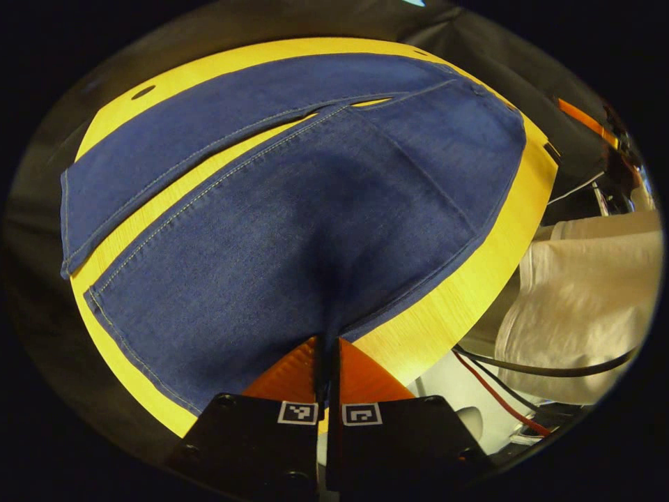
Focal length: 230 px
1. distance camera the surface at <378, 353>
I need it in mm.
~135 millimeters
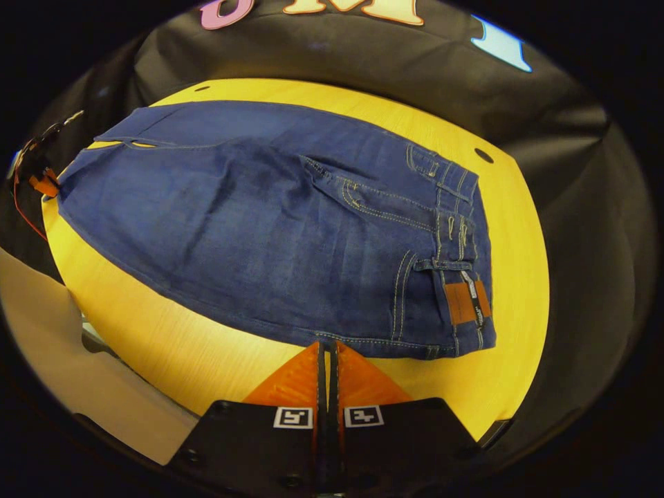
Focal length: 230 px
2. distance camera the surface at <338, 230>
I need it in mm.
~200 millimeters
